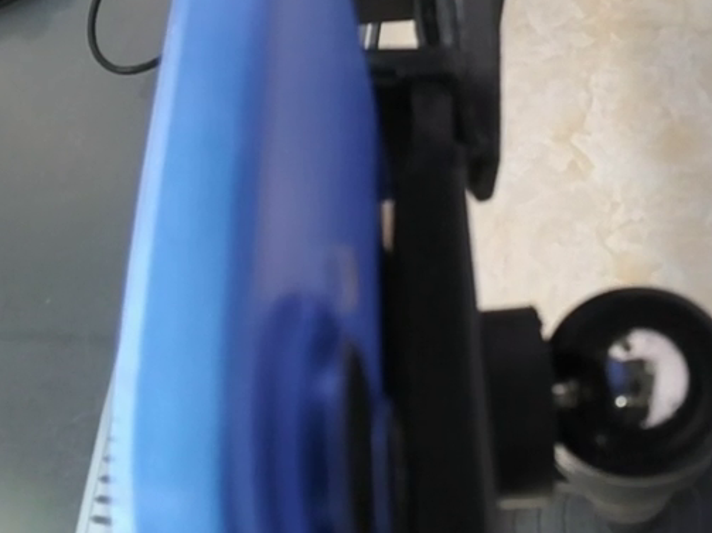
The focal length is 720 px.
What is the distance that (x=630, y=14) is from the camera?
370 millimetres

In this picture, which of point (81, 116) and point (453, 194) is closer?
point (453, 194)

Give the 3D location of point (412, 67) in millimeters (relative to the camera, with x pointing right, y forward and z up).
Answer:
(8, 106, 30)

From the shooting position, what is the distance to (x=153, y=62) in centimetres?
49.8

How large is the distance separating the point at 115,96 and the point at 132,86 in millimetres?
16

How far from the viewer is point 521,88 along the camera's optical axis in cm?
37.7

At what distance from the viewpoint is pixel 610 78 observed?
1.173 ft

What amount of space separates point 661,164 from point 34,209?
409mm

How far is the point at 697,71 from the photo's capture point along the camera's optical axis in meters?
0.34

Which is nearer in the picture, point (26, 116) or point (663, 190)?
point (663, 190)

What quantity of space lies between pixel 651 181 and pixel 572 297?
0.07 metres

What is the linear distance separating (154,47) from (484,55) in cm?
46.3

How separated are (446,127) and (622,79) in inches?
11.51

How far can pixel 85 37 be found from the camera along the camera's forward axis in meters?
0.57

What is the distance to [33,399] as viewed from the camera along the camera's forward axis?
412 mm

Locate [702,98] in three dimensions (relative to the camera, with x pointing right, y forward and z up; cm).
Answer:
(17.3, 33.2, 8.4)

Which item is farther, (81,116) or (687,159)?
(81,116)

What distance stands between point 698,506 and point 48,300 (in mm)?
385

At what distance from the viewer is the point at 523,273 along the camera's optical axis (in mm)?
330

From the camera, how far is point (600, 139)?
0.34 meters

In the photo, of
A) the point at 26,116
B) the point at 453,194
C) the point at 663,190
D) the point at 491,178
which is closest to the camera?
the point at 453,194

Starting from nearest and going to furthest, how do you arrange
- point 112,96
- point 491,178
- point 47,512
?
point 491,178
point 47,512
point 112,96

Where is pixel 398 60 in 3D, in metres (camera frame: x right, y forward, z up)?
(0.006, 0.107, 0.031)
